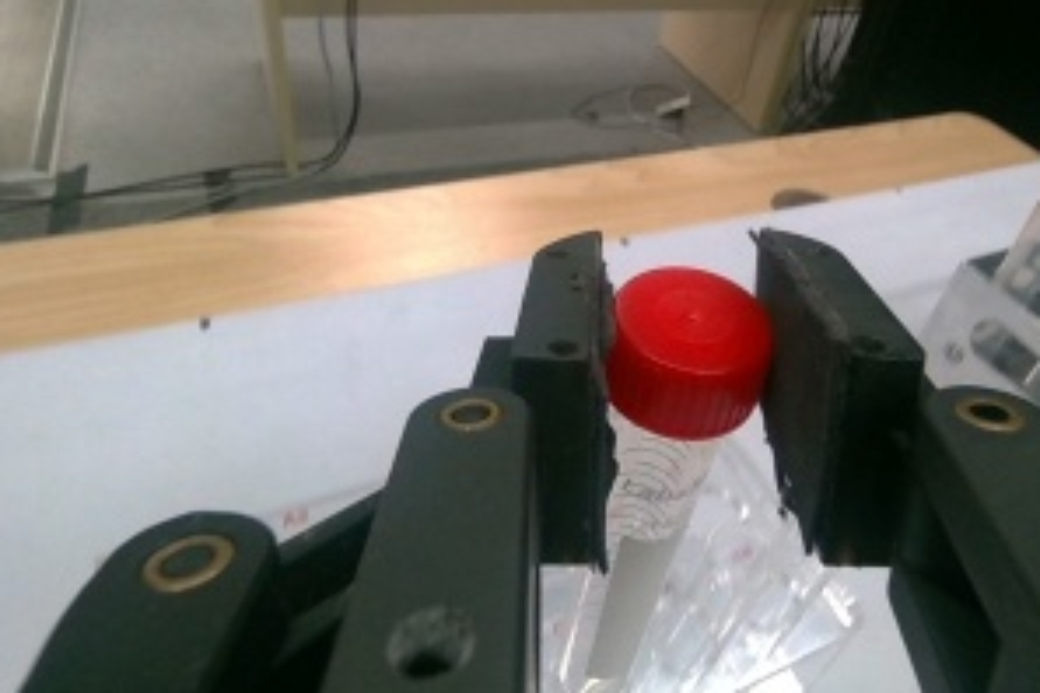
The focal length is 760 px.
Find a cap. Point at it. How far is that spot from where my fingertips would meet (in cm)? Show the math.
Where the fingertips would meet: pixel (669, 300), depth ≈ 11.2 cm
Cap: pixel (691, 348), depth ≈ 9.0 cm
Forward = object depth - fingertip depth = 9.0 - 11.2 = -2.2 cm
Right of the fingertips ≈ 0.1 cm
Down from the fingertips ≈ 0.5 cm
Total distance = √(forward² + right² + down²) = √((-2.2)² + 0.1² + 0.5²) = 2.3 cm
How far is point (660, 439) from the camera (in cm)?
9.4
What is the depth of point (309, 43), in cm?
169.7
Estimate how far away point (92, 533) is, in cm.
24.0
